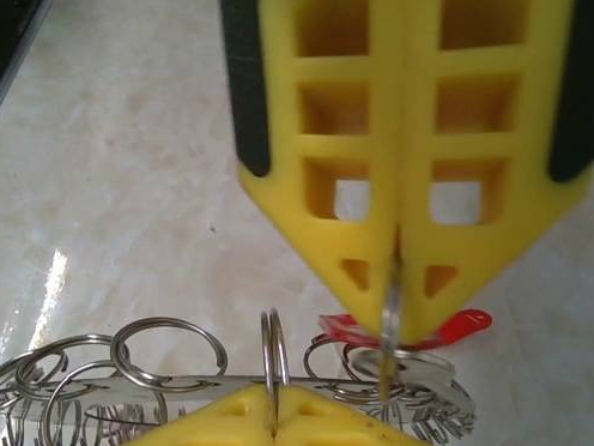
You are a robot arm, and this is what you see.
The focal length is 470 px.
Query: In this image, is the red key at (467, 325) over 70 centimeters away from the camera?
Result: nope
Query: What distance separates the spot at pixel (290, 260) from the red key at (467, 325) in centimeters?
Result: 12.3 centimeters
Query: depth of the spot at pixel (290, 260)
Use centimeters.
Result: 32.4 centimeters
Query: Next: the spot at pixel (237, 25) or the spot at pixel (42, 264), which is closer to the camera?
Result: the spot at pixel (237, 25)
Query: Is the spot at pixel (398, 12) or the spot at pixel (152, 142) the nearer one?
Result: the spot at pixel (398, 12)
Query: Tell me the distance from the viewpoint to the spot at pixel (470, 1). Use centimeters.
Result: 6.5 centimeters
Query: How far away does the spot at pixel (580, 440) sit from the point where this was shot in centimeters?
Result: 29.5 centimeters
